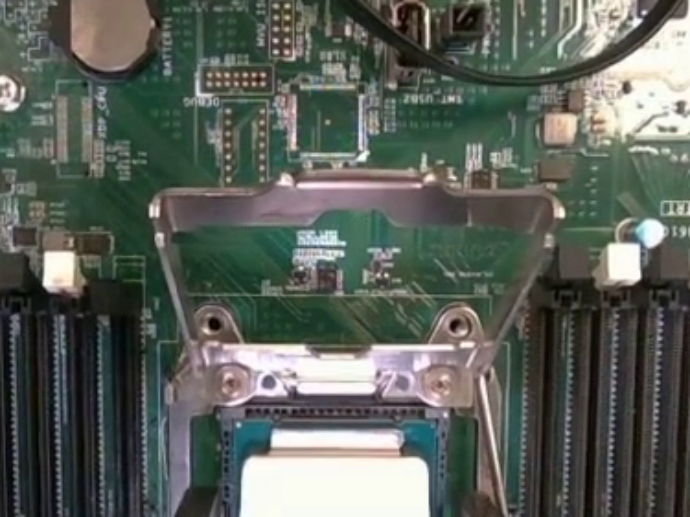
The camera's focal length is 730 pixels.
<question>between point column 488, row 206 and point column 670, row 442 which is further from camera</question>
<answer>point column 670, row 442</answer>
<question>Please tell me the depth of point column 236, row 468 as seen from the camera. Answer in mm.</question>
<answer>160</answer>
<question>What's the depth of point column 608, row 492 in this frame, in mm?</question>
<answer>168</answer>
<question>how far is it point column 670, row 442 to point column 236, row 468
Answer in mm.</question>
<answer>99</answer>
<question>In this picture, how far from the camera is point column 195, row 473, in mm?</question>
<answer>165</answer>
